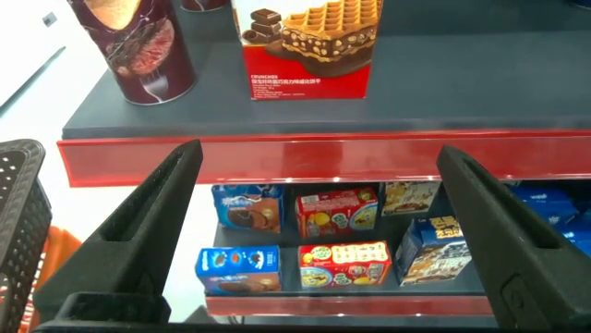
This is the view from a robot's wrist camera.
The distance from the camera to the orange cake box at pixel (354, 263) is 49 cm.
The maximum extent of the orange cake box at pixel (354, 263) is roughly 15 cm.
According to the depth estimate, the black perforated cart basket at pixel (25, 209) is 26 cm from the camera.
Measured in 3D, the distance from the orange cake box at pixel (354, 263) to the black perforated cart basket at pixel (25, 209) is 42 cm.
